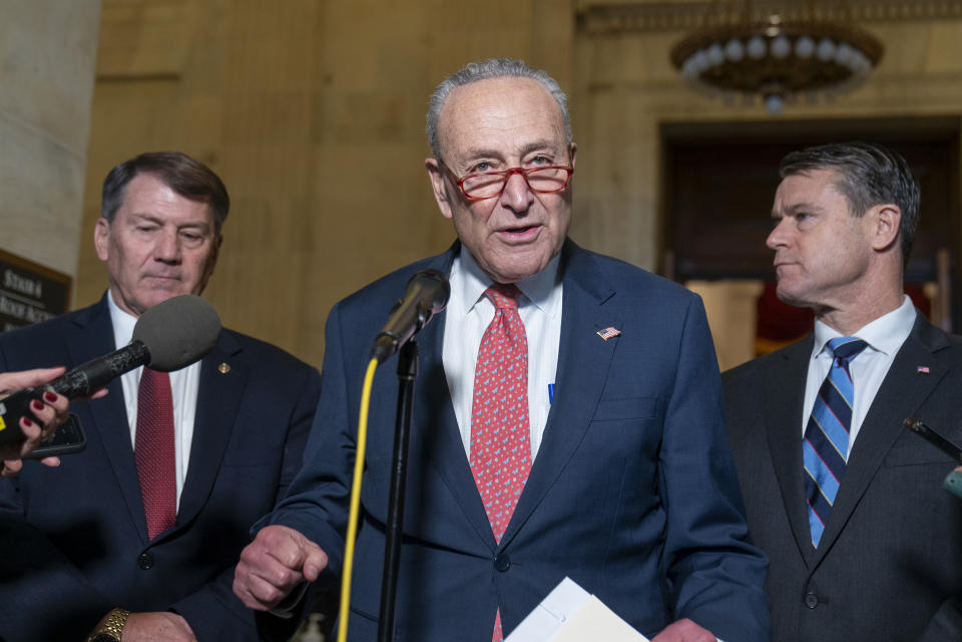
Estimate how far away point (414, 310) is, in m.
1.694
